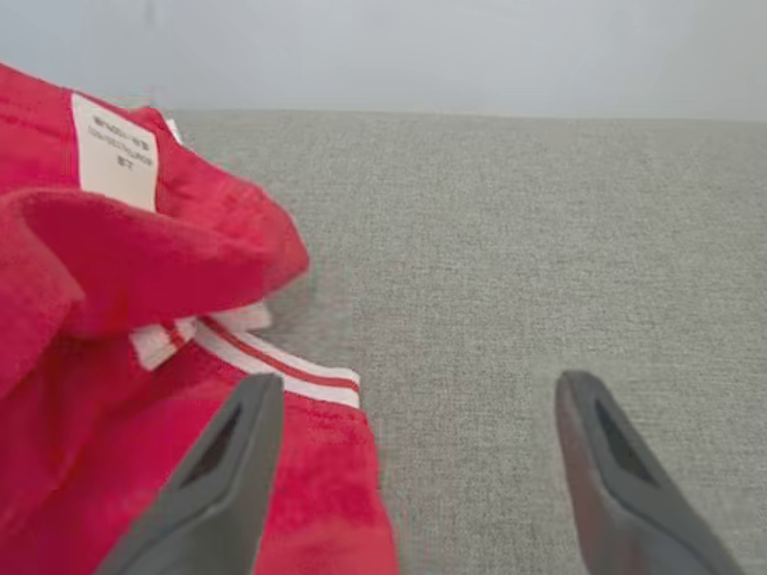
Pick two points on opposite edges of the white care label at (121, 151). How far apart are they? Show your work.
Actual span: about 2.5 cm
Edges: (79, 156), (156, 147)
Span in pixels = sqrt((156 - 79)^2 + (156 - 147)^2) = 78 px
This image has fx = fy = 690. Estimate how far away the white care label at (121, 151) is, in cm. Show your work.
Depth = focal length * actual span / span in pixels = 690 * 2.5 / 78 = 22.1 cm
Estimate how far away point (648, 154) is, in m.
0.35
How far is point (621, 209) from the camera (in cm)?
29.8
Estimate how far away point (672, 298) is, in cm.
25.2
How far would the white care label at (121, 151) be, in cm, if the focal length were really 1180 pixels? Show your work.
Depth = focal length * actual span / span in pixels = 1180 * 2.5 / 78 = 37.8 cm
